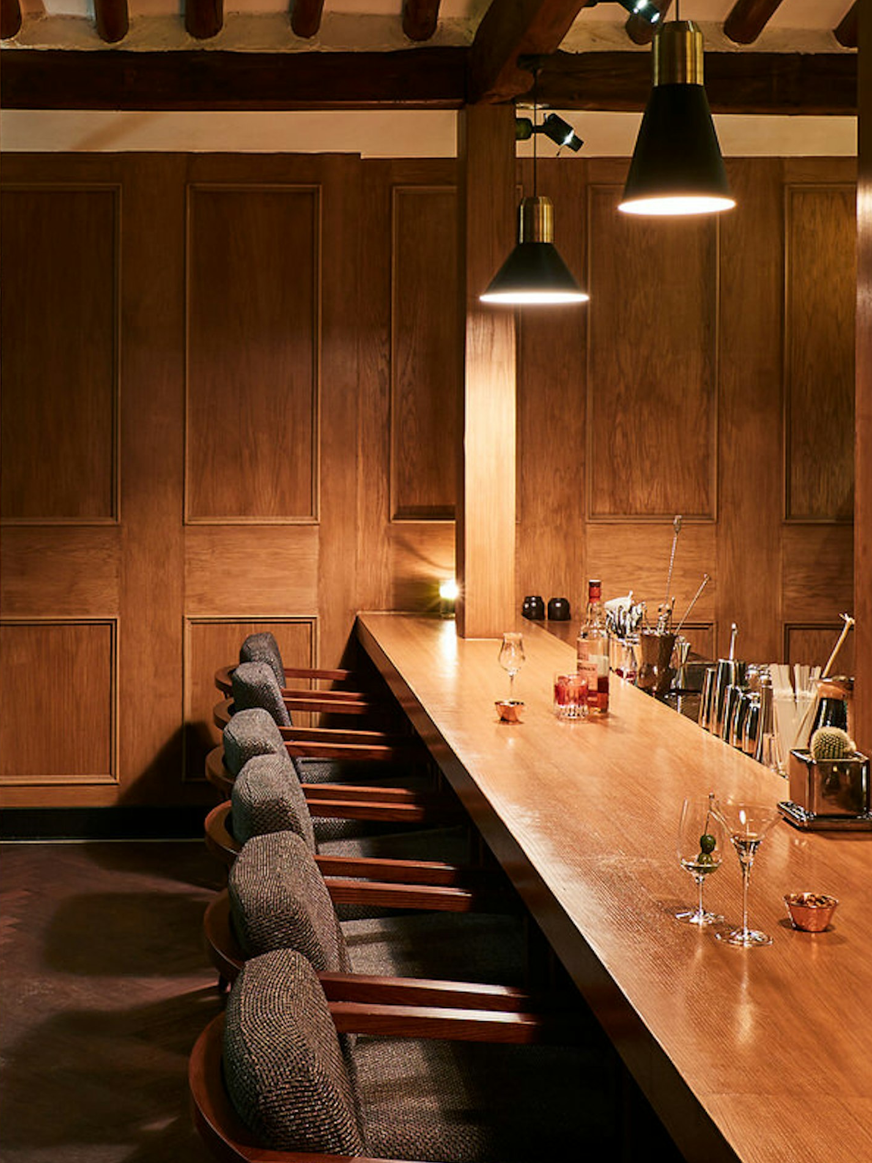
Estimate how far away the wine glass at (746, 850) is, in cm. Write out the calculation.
Edges: (746, 804), (745, 947)
Physical size ≈ 23.3 cm
Apparent size = √((746 - 745)² + (947 - 804)²) = 143 px
Focal length ≈ 1520 px
Distance = focal length · physical size / apparent size = 1520 · 23.3 / 143 = 247.7 cm
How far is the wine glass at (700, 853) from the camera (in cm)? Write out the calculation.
Edges: (706, 796), (705, 927)
Physical size ≈ 21.8 cm
Apparent size = √((706 - 705)² + (927 - 796)²) = 131 px
Distance = focal length · physical size / apparent size = 1520 · 21.8 / 131 = 252.9 cm
